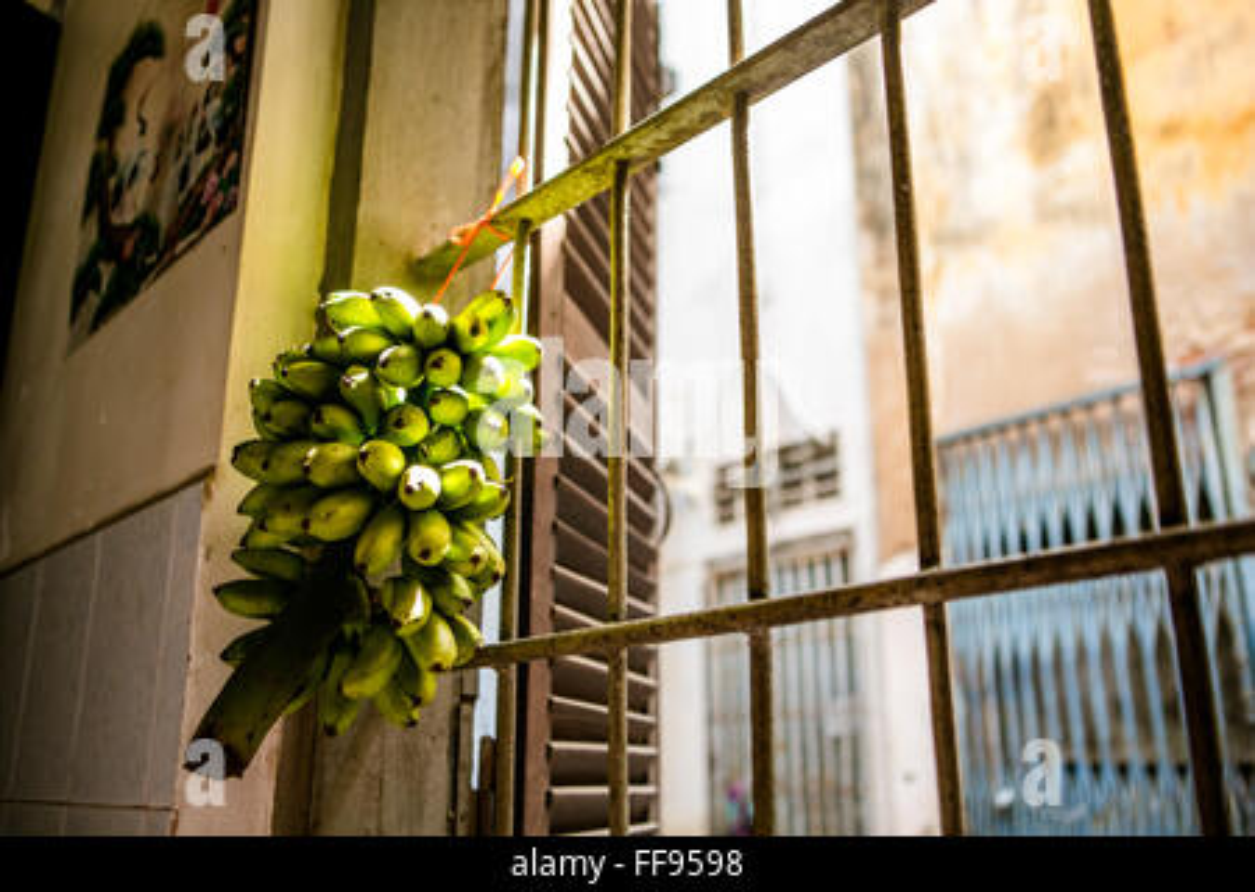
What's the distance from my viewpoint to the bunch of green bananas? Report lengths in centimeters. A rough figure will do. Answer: 110 centimetres.
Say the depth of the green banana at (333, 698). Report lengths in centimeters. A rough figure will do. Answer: 113 centimetres.
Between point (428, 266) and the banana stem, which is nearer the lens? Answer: The banana stem.
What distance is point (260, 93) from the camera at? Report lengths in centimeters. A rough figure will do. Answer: 144 centimetres.
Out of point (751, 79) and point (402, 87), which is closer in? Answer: Point (751, 79).
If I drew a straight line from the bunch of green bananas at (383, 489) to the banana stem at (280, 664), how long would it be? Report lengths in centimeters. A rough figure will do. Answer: 17 centimetres.
